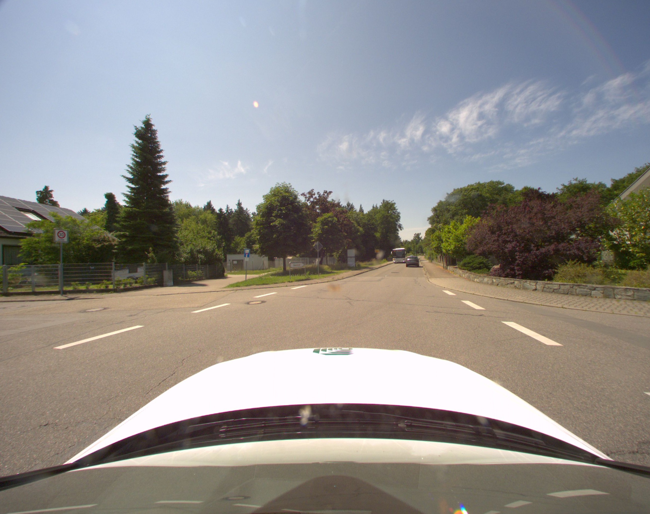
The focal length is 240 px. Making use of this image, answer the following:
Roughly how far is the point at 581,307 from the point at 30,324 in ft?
51.5

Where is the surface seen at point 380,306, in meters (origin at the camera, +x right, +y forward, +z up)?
(1.56, 7.43, -1.54)

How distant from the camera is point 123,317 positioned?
7.17 metres

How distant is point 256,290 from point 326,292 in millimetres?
3995

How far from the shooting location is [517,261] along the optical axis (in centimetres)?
1192

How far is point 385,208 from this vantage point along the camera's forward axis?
74.0 m

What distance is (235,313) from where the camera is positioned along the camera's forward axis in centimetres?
711

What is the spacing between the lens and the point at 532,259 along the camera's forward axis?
1170 centimetres

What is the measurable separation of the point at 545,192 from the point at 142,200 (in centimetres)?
5662

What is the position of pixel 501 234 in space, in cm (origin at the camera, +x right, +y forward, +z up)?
(925, 1311, 114)

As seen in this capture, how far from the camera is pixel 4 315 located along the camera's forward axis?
8028mm

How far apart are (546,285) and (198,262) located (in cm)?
2743

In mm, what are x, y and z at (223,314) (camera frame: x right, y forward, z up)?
(-3050, 7014, -1681)

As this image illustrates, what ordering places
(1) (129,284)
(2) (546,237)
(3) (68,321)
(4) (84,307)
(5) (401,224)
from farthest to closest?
1. (5) (401,224)
2. (1) (129,284)
3. (2) (546,237)
4. (4) (84,307)
5. (3) (68,321)

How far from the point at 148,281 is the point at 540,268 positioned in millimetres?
22528

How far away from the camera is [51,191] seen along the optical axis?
32.9m

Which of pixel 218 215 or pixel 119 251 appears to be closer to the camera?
pixel 119 251

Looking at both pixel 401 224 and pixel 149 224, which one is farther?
pixel 401 224

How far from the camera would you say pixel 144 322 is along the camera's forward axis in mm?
6376

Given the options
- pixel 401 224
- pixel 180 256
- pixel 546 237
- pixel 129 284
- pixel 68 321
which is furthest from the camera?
pixel 401 224

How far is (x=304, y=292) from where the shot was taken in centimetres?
1121

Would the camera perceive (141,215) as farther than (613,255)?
Yes

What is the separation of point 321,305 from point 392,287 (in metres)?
5.46
